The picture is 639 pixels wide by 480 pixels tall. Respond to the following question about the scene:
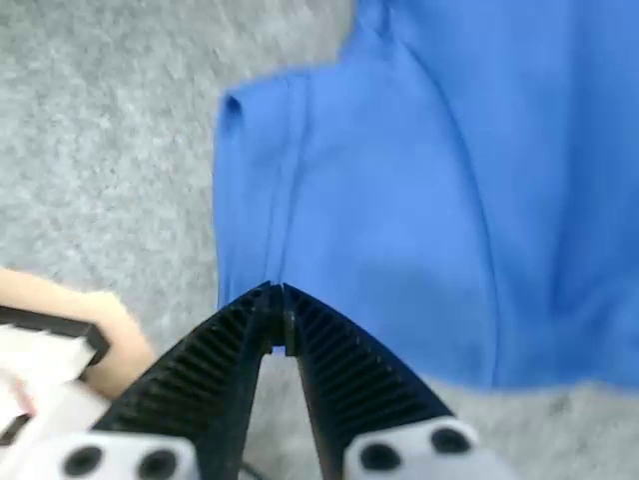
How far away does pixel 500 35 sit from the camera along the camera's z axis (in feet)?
0.410

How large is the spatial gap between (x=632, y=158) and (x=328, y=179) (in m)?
0.090

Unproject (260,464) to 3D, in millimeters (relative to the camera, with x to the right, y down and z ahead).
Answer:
(-27, 115, 227)

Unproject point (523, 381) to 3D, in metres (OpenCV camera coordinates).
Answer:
(0.079, 0.055, 0.171)

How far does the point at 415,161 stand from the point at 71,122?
4.41 inches

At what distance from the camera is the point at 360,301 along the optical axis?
165mm

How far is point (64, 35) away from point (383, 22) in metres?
0.094

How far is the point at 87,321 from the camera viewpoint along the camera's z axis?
0.631ft

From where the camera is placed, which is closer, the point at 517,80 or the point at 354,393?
the point at 354,393

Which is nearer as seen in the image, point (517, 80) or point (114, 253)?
point (517, 80)

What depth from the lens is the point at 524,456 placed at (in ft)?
0.676

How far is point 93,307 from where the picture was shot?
7.41 inches

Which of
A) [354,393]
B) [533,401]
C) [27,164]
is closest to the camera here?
[354,393]

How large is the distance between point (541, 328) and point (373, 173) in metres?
0.083

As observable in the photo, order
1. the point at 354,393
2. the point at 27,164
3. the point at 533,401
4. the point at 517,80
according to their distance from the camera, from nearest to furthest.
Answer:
the point at 354,393, the point at 517,80, the point at 27,164, the point at 533,401

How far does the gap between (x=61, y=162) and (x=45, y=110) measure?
0.018 m

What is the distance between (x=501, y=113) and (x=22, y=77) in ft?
0.484

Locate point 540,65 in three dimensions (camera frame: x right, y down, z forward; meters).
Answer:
(0.064, -0.047, 0.128)

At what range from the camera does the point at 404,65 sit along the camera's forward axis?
0.131 meters

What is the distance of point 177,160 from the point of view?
15.2 cm

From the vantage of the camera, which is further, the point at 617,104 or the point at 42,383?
the point at 42,383

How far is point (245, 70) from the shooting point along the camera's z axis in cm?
13.6

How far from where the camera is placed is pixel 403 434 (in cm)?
7.7
